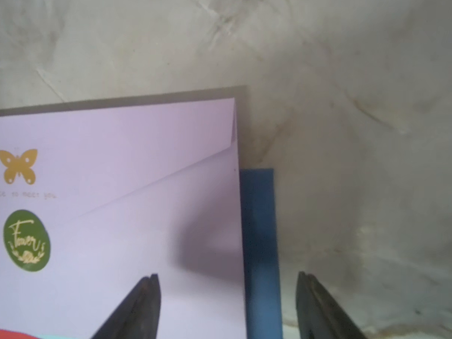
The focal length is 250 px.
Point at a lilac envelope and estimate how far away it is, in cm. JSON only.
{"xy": [130, 194], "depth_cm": 11.3}
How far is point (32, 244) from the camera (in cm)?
13.1
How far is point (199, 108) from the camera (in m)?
0.101
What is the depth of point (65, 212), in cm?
12.3
